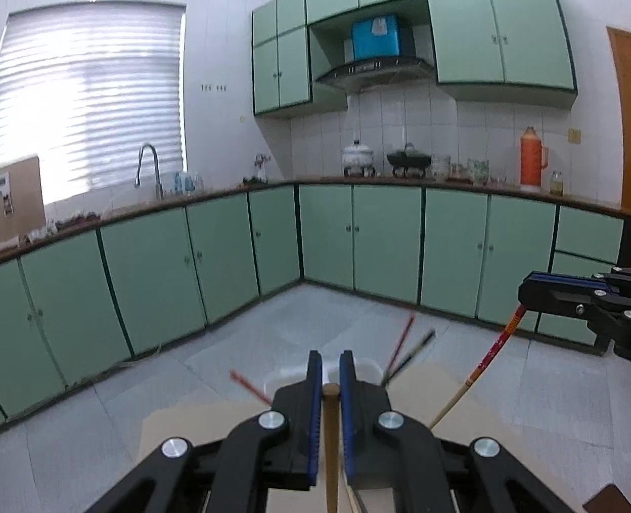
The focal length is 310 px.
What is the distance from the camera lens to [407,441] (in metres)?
0.064

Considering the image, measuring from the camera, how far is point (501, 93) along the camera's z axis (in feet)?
4.522

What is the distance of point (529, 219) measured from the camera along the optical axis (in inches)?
48.84

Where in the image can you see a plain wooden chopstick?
[331, 465]

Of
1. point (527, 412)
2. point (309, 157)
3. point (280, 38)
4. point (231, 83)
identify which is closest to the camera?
point (527, 412)

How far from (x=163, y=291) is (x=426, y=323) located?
4.795 ft

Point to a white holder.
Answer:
(288, 377)

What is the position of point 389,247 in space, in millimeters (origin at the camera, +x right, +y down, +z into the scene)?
(435, -56, 1815)

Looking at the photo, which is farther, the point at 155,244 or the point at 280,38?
the point at 280,38

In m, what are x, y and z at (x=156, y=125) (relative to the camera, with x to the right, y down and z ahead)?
(-1.093, -0.923, 1.809)

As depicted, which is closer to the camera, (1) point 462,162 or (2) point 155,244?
(2) point 155,244

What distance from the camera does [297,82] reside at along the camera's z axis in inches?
80.21

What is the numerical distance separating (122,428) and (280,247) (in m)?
1.521

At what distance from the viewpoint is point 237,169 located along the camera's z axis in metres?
2.405

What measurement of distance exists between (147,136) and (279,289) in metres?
1.471

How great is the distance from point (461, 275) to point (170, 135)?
81.98 inches

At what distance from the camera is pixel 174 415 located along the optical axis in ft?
1.468

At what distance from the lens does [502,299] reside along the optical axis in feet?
4.656

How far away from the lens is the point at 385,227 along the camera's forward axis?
1.800 meters
